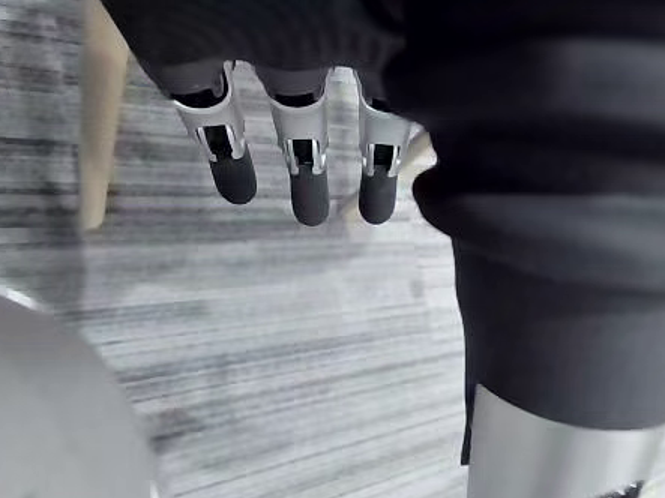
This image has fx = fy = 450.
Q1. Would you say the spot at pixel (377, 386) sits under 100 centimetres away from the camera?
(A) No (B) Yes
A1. B

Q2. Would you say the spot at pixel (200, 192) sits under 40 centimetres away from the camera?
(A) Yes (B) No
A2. B

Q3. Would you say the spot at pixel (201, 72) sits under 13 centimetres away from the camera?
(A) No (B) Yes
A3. B

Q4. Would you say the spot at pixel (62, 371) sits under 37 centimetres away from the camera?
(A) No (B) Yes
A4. B

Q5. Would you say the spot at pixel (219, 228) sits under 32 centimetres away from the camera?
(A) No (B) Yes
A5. A

